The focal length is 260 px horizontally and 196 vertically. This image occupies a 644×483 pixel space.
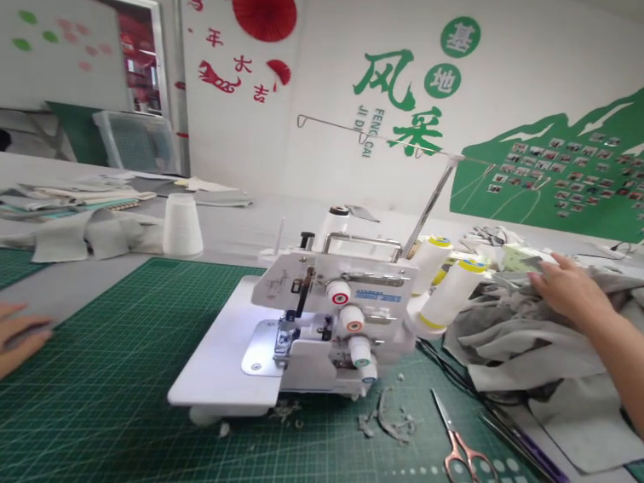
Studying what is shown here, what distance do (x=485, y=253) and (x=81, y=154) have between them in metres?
3.013

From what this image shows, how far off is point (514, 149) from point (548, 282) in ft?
11.178

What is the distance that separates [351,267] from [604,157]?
4753 mm

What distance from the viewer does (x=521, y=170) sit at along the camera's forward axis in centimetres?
304.0

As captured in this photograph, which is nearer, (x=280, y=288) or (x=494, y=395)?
(x=280, y=288)

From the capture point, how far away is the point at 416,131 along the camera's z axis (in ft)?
8.792

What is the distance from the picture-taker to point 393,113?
2.599 m

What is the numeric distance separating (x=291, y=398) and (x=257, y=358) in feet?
0.393

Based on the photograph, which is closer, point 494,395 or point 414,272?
point 414,272

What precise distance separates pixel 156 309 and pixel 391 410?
409mm

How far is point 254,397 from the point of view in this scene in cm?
24.3

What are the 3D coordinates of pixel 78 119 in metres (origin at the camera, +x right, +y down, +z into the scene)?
(-1.687, -1.140, 2.160)

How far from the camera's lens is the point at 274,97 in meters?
2.432

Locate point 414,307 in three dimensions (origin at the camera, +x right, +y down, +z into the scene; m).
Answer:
(0.120, 0.113, 0.324)

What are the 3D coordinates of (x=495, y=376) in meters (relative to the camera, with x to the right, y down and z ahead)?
(0.261, 0.268, 0.358)

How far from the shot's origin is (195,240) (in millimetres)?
636

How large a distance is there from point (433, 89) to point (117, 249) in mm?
3066

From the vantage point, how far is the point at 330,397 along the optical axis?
0.345 m

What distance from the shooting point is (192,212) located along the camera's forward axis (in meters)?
0.590

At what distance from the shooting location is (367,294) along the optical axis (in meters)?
0.277
